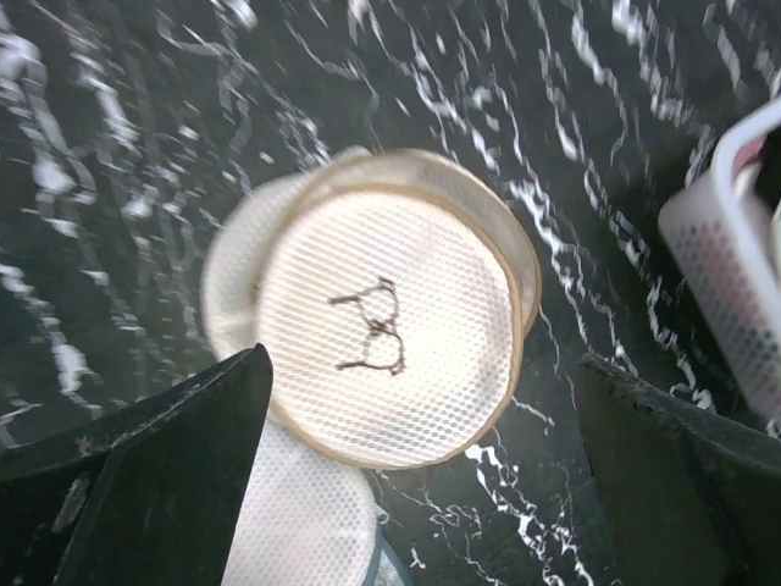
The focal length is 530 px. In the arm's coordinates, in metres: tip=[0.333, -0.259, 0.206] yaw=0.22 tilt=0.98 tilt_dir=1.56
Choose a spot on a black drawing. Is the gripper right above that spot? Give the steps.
Black drawing: at (376, 302)
Going straight down, the gripper lands at: (335, 350)
Error right in the picture ≈ 0.022 m
Error up in the picture ≈ 0.027 m
Picture right, in the arm's axes = (cos(yaw), sin(yaw)) = (cos(0.22), sin(0.22)) = (0.976, 0.218)
Picture up, in the arm's axes = (-sin(yaw), cos(yaw)) = (-0.218, 0.976)
Move = error right × picture right + error up × picture up = 0.022 × (0.976, 0.218) + 0.027 × (-0.218, 0.976) = (0.016, 0.031) m
Target = tip + move = (0.333, -0.259) + (0.016, 0.031) = (0.349, -0.228) m
Length of the move = √(0.016² + 0.031²) = 0.035 m
Lined up (within 0.02 m)? 0.035 ≥ 0.02, so no
